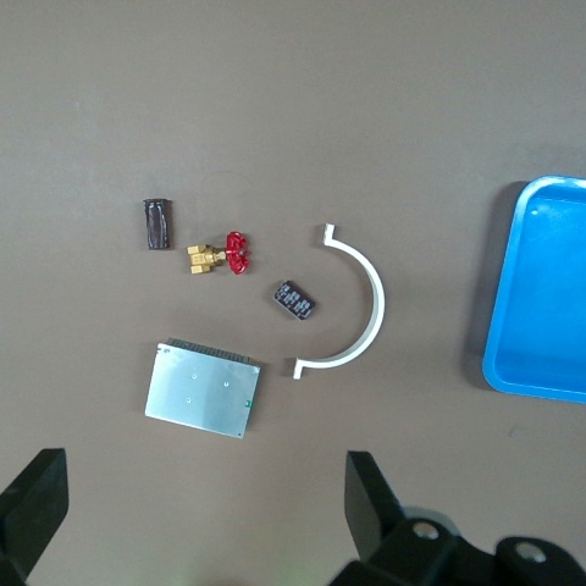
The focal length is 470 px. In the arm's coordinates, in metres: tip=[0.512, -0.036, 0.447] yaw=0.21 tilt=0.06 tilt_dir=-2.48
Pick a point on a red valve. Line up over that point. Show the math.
Red valve: pixel (236, 241)
Going straight down, the gripper lands at: (248, 305)
Error right in the picture ≈ -0.012 m
Error up in the picture ≈ 0.083 m
Picture right, in the arm's axes = (cos(yaw), sin(yaw)) = (cos(0.21), sin(0.21)) = (0.978, 0.208)
Picture up, in the arm's axes = (-sin(yaw), cos(yaw)) = (-0.208, 0.978)
Move = error right · picture right + error up · picture up = -0.012 · (0.978, 0.208) + 0.083 · (-0.208, 0.978) = (-0.029, 0.079) m
New position = tip + move = (0.512, -0.036) + (-0.029, 0.079) = (0.483, 0.043) m
Distance to move = √((-0.029)² + 0.079²) = 0.084 m
Lined up to begin with (within 0.02 m)? 0.084 ≥ 0.02, so no
